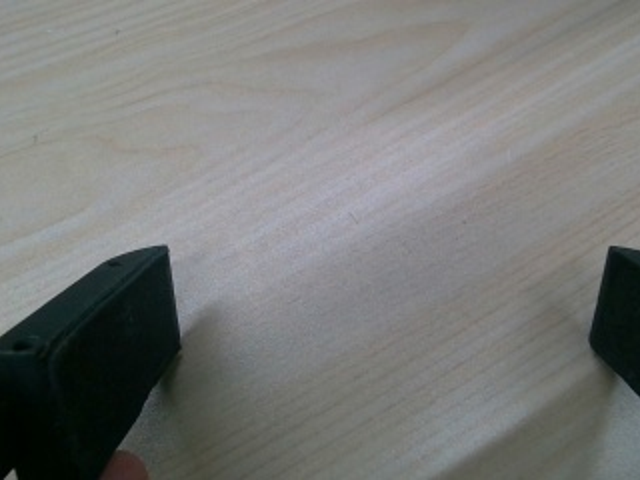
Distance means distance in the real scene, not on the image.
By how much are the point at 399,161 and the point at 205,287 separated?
0.061 metres

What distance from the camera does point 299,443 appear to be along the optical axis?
9.1 cm

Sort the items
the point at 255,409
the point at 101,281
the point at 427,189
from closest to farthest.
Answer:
1. the point at 101,281
2. the point at 255,409
3. the point at 427,189

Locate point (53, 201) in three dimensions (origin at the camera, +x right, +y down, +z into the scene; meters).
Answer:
(-0.072, -0.011, 0.122)

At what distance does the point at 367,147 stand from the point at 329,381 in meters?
0.065

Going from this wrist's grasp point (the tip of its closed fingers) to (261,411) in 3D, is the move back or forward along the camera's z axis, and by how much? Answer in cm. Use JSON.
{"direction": "back", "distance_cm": 1.8}

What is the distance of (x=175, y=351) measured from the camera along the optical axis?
99 millimetres

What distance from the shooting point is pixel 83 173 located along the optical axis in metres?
0.125

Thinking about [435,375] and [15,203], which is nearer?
[435,375]

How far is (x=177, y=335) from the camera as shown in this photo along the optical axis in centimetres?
9.9

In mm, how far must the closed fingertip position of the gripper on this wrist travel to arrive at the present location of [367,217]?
14

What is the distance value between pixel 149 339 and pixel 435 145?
8.8cm

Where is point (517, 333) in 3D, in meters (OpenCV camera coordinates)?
(0.045, 0.021, 0.097)

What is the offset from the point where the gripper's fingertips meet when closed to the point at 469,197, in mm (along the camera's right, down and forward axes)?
(24, -19, 1)

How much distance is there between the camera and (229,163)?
0.123 metres

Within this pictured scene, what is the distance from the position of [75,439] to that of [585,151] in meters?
0.133

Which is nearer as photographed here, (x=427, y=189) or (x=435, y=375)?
(x=435, y=375)

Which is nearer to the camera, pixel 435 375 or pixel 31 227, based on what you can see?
pixel 435 375

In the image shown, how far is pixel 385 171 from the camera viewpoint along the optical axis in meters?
0.119

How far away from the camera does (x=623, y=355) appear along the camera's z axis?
77mm

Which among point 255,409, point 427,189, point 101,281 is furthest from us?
point 427,189

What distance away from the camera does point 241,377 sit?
9.8 centimetres

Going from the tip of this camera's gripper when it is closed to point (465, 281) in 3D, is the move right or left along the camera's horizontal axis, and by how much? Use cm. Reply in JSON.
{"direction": "right", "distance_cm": 1.9}

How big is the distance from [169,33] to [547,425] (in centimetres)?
15.9

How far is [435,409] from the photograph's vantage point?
9.2 cm

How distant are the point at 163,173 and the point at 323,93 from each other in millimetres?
52

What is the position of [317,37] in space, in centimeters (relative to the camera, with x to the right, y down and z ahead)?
(-0.1, -6.7, 14.4)
